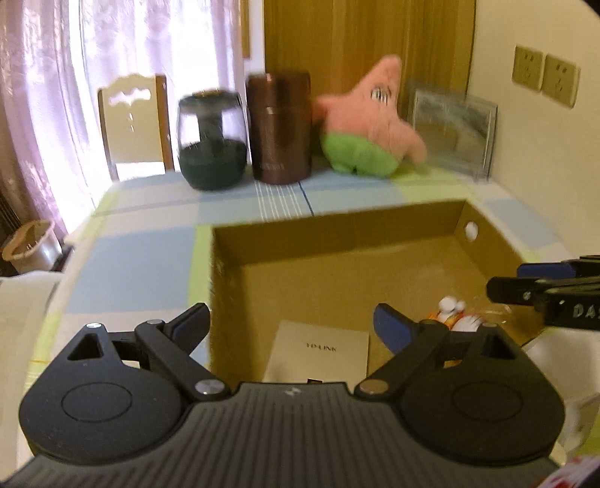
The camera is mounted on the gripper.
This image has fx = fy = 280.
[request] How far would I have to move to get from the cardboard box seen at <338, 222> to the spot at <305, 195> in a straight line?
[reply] 15.9 cm.
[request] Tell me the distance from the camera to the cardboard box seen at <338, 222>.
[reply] 32.0 cm.
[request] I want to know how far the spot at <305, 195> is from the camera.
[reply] 46.7 cm.
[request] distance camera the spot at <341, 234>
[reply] 33.3 cm.
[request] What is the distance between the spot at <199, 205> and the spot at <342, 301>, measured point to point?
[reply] 28.2 cm.
